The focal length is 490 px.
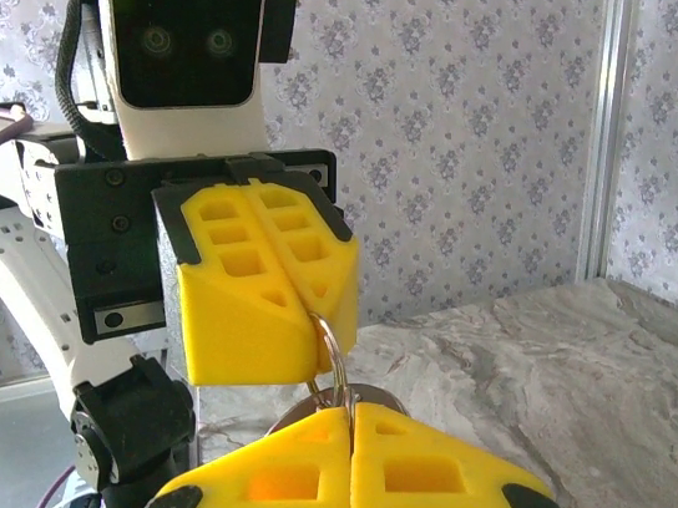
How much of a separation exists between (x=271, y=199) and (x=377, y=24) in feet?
2.006

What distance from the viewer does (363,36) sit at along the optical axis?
677mm

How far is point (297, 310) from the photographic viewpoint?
4.44 inches

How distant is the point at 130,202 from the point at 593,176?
877mm

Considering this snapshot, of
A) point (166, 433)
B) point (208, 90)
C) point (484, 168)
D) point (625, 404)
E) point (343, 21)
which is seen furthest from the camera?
point (484, 168)

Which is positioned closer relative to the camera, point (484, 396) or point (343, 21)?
point (484, 396)

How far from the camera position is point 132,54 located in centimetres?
14.2

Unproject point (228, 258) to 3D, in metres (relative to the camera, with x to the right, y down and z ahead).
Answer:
(-0.028, 0.001, 0.124)

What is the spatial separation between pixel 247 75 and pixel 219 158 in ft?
0.095

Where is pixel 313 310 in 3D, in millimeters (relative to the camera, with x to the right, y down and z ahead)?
(-6, 13, 114)

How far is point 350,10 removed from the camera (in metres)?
0.662

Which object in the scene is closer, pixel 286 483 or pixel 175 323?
pixel 286 483

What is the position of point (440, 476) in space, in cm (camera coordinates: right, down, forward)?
(1.5, 3.3, 7.2)

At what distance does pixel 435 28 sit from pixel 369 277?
0.391 meters

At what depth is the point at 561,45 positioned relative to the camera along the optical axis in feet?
2.511

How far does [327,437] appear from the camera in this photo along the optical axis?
0.079 meters

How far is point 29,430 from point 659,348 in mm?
805

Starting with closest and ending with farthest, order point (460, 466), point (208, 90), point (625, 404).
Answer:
point (460, 466) < point (208, 90) < point (625, 404)

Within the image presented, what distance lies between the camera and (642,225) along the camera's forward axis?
0.805m

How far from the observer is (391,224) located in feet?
2.556

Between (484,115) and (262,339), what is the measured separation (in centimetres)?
73.9

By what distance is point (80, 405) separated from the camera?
0.383 meters

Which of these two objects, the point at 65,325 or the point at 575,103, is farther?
the point at 575,103
